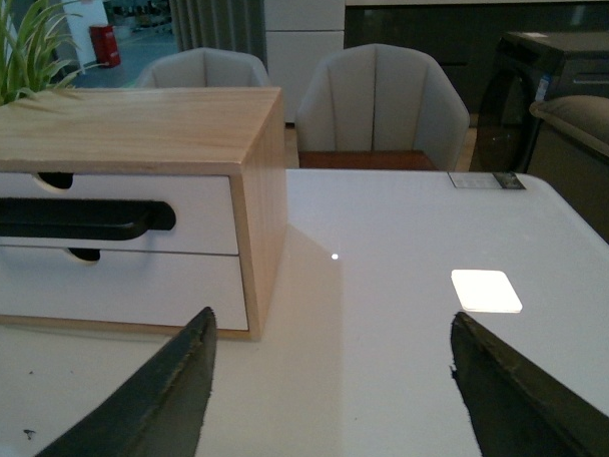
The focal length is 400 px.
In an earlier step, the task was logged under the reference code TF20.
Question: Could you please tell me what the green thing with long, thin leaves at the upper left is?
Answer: A plant.

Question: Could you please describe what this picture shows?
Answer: A two-drawer wooden cabinet stands on a white table between two dark gripper fingers, with padded chairs and a dark appliance in the background.

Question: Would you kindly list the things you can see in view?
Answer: I can see a wooden cabinet with white drawers, a white table, a white square, padded chairs, a plant, a dark appliance and two gripper fingers.

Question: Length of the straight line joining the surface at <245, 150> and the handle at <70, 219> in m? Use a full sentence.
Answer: Between the surface at <245, 150> and the handle at <70, 219>, the distance is 0.17 metres.

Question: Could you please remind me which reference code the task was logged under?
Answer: The task was logged under reference code TF20.

